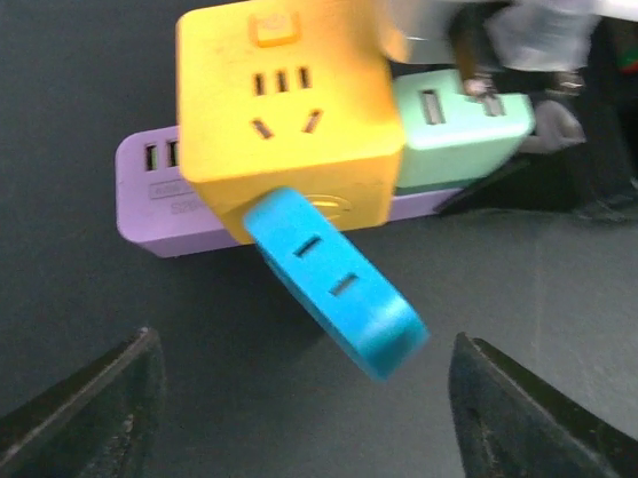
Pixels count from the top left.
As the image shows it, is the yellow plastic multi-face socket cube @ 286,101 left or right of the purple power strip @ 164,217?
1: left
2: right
2: right

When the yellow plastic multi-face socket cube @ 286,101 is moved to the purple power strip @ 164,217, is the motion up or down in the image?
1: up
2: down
2: down

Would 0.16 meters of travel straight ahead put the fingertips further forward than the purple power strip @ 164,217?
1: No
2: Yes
2: Yes

